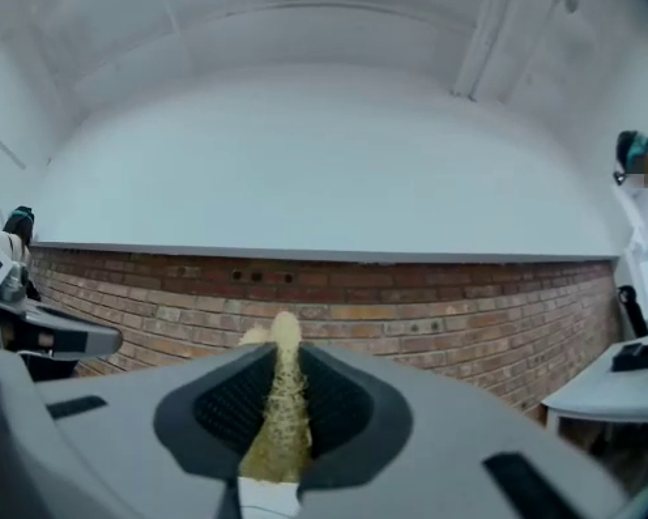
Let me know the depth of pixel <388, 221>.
It's roughly 65.7 cm from the lens.
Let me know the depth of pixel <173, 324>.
It's roughly 58.1 cm from the lens.
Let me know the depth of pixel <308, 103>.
It's roughly 89.5 cm from the lens.
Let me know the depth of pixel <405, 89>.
It's roughly 106.7 cm from the lens.
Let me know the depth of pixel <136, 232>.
It's roughly 55.0 cm from the lens.
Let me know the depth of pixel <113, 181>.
It's roughly 62.9 cm from the lens.
